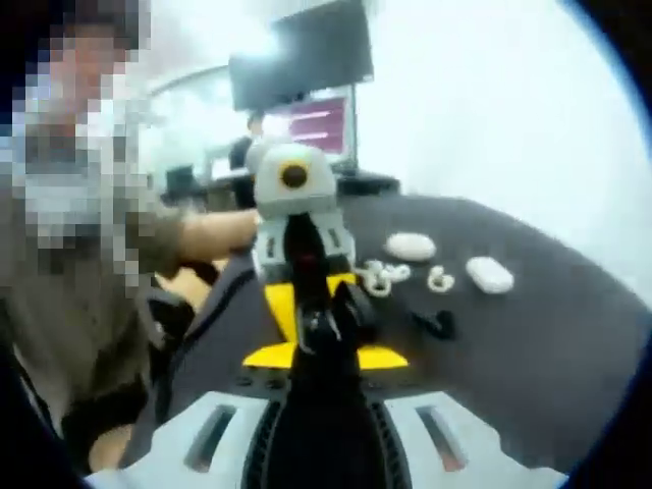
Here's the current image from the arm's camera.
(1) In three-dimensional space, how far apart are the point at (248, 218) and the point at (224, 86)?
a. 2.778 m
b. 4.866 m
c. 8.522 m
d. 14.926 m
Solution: a. 2.778 m
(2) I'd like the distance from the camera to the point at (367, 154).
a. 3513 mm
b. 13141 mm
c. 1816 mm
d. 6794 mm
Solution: c. 1816 mm
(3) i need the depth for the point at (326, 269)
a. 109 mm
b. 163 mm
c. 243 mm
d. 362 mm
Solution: b. 163 mm
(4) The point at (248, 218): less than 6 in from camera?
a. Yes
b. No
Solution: b. No
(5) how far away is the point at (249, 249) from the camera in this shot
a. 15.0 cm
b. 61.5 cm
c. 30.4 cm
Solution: c. 30.4 cm
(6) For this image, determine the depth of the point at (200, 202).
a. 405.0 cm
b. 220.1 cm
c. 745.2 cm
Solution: b. 220.1 cm
